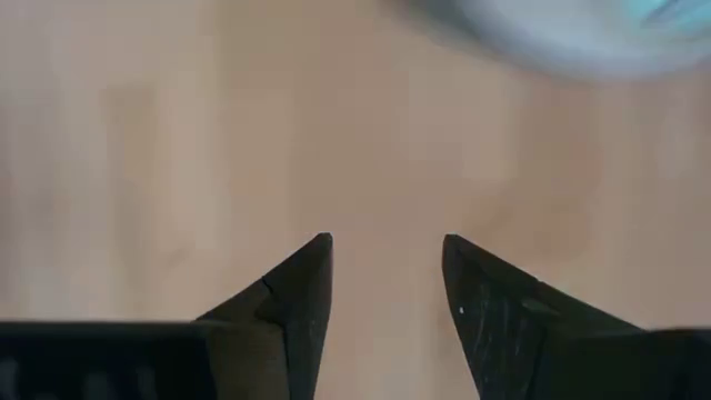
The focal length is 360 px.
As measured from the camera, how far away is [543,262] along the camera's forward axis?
0.219 metres

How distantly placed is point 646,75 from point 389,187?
158mm

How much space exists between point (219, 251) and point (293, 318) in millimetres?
209

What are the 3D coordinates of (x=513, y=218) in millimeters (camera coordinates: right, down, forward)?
(95, 11, 220)

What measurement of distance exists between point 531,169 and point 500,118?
0.036m

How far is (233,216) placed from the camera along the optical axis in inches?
9.87

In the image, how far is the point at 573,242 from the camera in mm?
216

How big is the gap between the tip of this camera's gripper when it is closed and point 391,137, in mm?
133

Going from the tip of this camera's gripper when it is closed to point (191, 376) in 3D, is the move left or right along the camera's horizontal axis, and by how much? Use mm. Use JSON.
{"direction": "left", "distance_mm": 27}

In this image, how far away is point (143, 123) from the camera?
25.6 centimetres

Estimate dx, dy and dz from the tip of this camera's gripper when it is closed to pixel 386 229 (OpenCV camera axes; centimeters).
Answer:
(0.7, 0.1, 12.5)

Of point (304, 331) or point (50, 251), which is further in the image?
point (50, 251)

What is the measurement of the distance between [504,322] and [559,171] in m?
0.171

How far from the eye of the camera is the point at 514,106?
0.214 m

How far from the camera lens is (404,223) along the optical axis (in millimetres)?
232

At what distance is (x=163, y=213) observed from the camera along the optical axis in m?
0.260

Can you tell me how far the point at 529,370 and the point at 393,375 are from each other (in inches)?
7.68

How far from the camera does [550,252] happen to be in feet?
0.716

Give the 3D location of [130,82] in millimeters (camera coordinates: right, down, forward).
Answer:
(-162, -83, 255)

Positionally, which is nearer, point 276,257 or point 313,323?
point 313,323

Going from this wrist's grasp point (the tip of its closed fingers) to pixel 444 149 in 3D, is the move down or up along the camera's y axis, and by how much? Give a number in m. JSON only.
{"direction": "up", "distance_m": 0.050}

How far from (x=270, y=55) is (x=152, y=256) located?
16.8cm

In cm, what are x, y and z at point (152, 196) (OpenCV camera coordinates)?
(-14.9, -0.3, 26.0)

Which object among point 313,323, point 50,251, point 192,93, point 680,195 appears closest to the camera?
point 313,323

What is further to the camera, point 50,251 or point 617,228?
point 50,251

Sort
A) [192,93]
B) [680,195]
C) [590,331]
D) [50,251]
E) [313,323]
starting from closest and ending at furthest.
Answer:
[590,331]
[313,323]
[680,195]
[192,93]
[50,251]

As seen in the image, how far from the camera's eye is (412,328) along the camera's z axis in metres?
0.236
